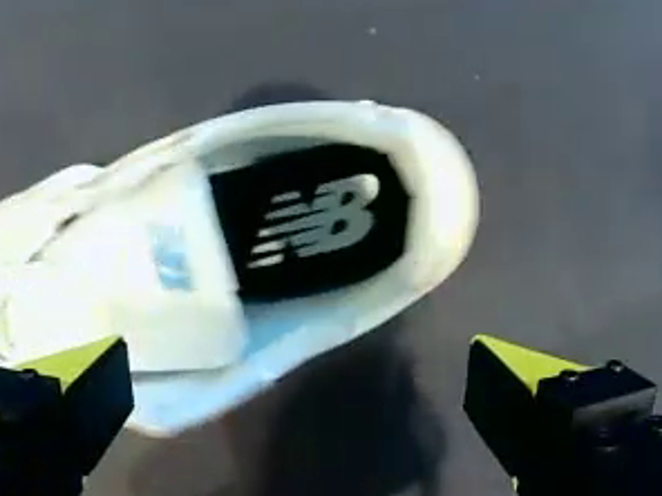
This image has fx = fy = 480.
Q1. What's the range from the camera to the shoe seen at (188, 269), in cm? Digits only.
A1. 14.6

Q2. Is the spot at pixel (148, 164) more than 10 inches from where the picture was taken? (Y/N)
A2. N.

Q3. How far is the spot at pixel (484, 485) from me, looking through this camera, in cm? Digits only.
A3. 26.5

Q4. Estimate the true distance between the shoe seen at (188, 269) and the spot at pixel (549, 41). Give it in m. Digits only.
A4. 0.240

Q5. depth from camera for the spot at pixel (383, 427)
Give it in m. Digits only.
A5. 0.255

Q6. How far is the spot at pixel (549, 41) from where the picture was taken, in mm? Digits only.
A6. 244

